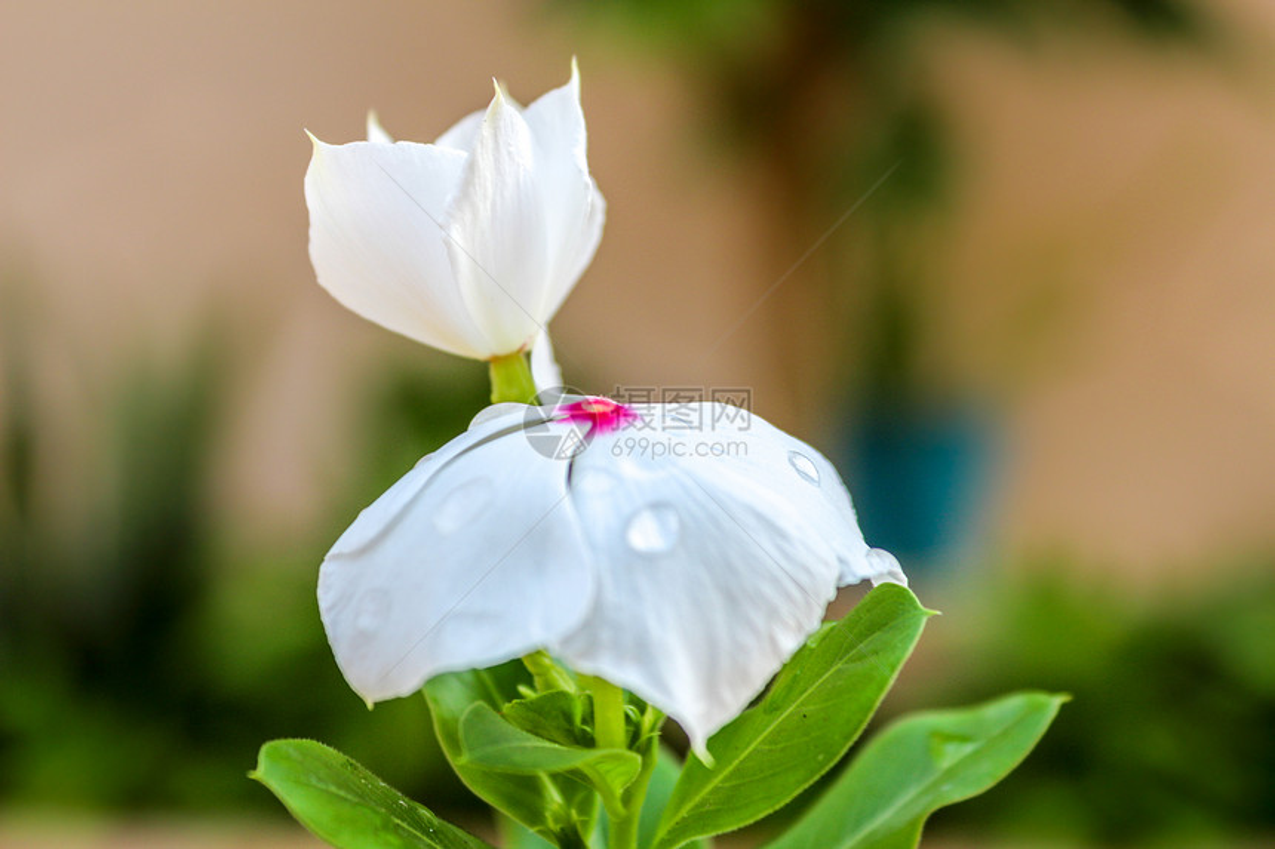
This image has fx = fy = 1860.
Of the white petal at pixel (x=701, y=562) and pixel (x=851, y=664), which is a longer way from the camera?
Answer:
pixel (x=851, y=664)
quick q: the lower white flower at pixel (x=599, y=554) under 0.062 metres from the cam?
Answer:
No
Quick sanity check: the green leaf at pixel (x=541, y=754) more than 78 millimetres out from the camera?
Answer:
Yes
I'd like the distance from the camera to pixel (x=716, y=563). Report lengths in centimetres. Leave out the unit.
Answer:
12.0
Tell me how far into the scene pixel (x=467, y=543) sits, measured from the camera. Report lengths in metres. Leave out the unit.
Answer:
0.122
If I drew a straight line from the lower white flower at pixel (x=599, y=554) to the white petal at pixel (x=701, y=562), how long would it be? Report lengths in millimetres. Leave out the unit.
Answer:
7
